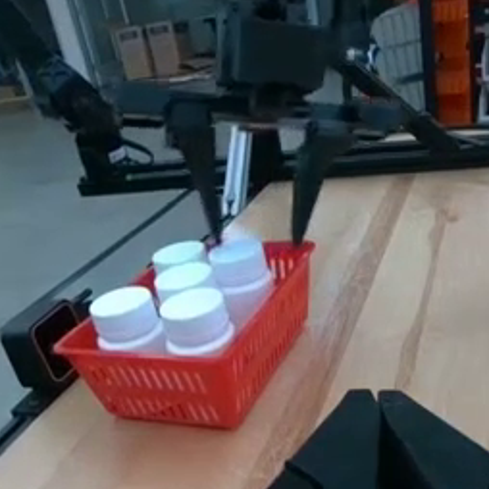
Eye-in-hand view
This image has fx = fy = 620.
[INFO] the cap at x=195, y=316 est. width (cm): 3.4
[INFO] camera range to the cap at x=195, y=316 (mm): 330
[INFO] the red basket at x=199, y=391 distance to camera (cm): 34.1
